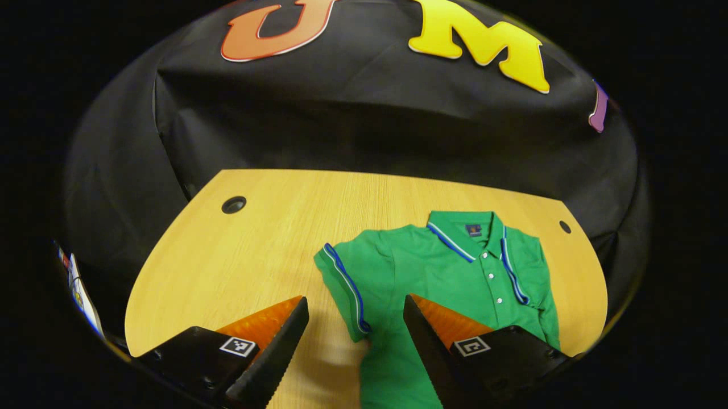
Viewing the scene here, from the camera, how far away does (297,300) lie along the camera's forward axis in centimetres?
11.2

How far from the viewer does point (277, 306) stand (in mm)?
97

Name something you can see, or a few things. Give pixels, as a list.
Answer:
- green shirt (432, 272)
- wooden table (239, 255)

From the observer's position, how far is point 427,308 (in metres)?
0.100
